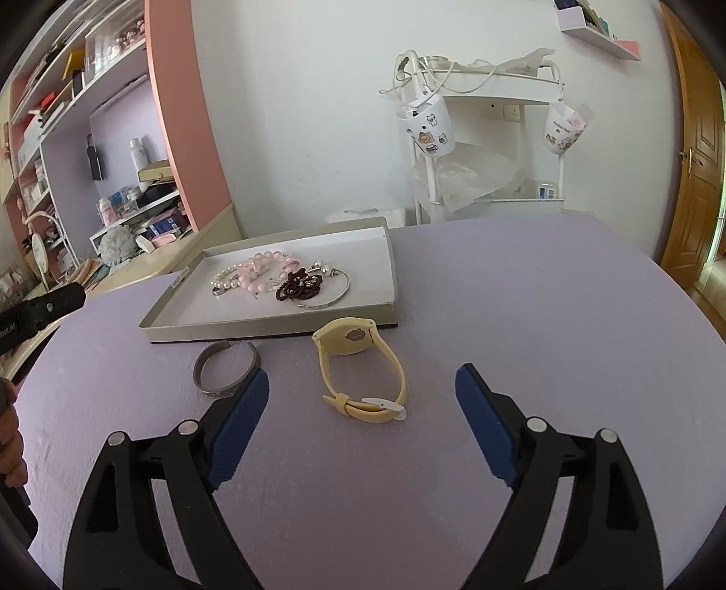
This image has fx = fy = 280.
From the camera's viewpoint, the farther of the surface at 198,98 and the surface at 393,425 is the surface at 198,98.
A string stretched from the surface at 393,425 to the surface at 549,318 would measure 16.8 cm.
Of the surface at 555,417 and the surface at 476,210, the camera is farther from the surface at 476,210.
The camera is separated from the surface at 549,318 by 21.2 cm.
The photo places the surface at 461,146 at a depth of 53.4 cm.
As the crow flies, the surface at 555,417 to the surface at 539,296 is 13.4 cm.
